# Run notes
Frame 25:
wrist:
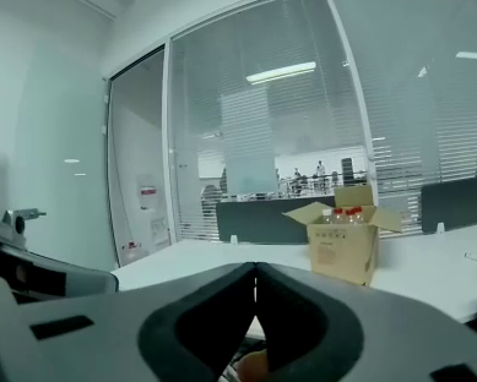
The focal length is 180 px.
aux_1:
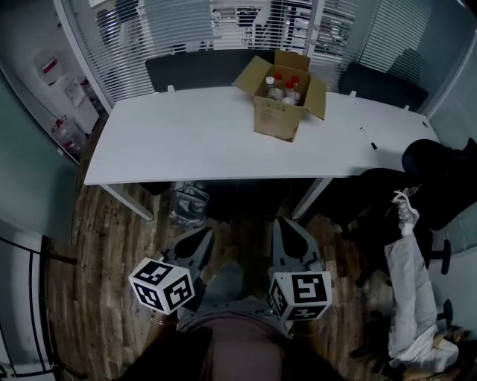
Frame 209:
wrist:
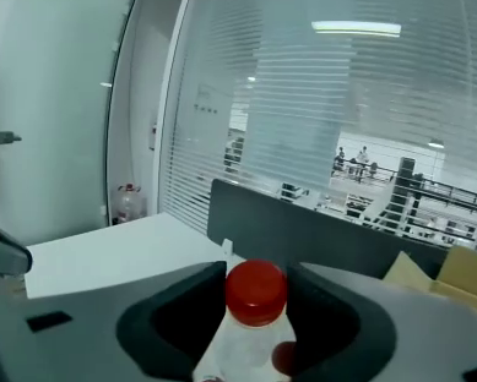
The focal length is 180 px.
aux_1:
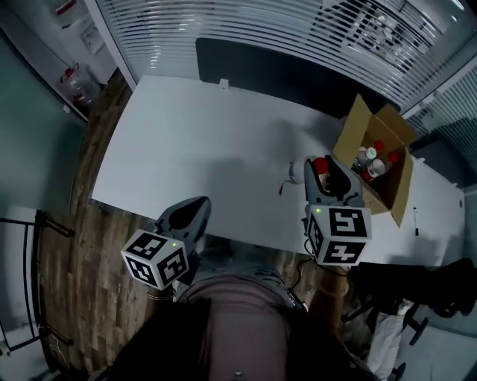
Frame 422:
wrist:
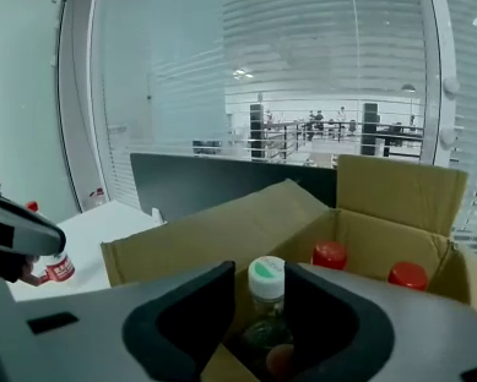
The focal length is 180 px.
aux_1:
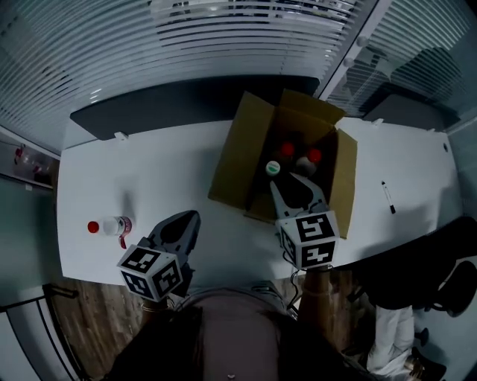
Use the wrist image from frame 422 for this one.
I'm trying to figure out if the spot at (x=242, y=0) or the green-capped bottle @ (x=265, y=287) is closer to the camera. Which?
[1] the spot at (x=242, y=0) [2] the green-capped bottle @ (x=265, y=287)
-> 2
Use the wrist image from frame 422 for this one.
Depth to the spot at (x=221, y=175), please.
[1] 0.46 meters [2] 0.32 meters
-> 1
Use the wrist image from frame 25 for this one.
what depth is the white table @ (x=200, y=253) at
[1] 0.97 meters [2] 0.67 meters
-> 1
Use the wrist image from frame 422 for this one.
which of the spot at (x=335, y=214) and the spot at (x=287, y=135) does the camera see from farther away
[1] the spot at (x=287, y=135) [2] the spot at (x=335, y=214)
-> 1
